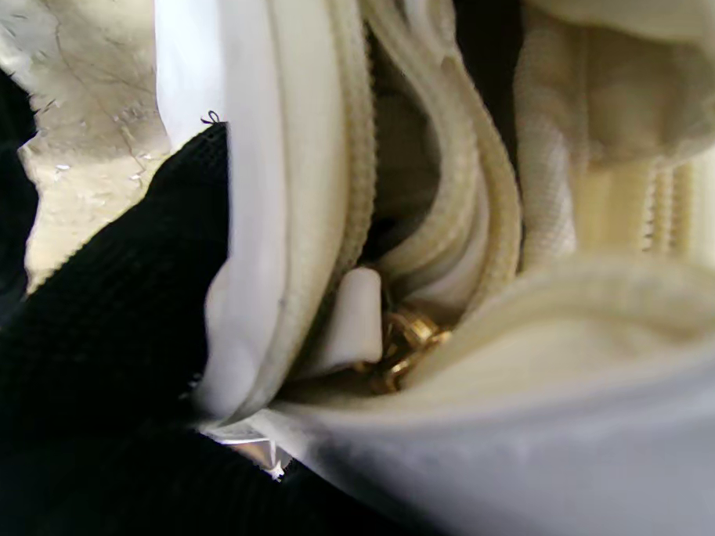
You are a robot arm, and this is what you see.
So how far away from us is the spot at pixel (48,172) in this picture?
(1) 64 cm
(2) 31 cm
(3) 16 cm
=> 2
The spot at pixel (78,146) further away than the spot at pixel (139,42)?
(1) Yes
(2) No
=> 1
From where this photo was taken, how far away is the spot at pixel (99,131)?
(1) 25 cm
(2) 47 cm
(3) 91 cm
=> 1
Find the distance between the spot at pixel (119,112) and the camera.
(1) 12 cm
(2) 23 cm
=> 2
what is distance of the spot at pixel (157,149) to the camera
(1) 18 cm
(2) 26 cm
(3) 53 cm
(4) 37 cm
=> 2
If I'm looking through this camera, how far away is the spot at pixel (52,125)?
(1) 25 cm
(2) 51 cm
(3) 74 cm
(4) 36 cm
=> 1
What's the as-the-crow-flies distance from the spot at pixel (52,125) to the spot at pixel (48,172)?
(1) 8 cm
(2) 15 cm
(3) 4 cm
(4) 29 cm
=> 1
